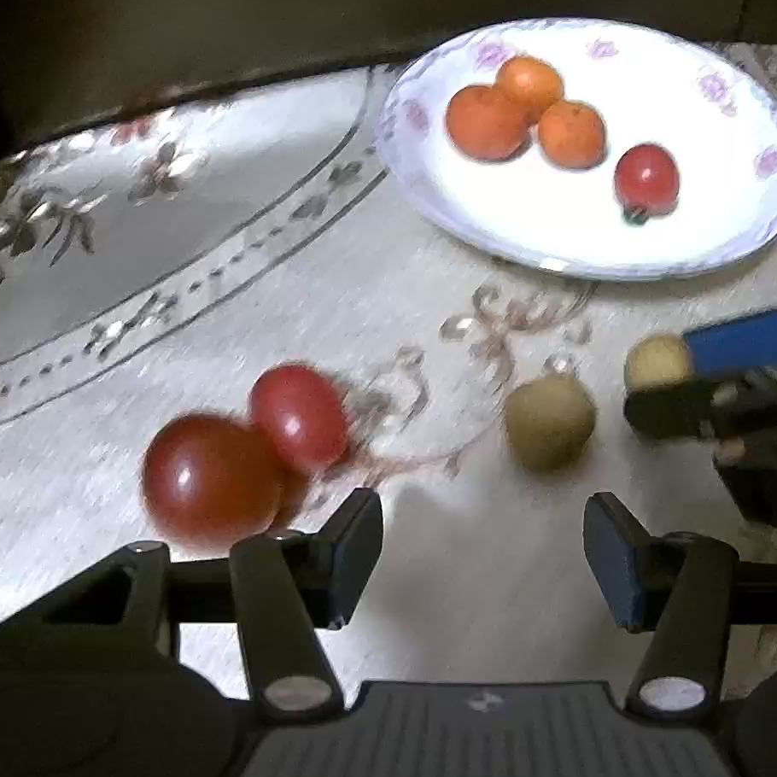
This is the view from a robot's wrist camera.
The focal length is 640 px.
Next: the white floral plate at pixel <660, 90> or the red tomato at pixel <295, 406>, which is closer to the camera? The red tomato
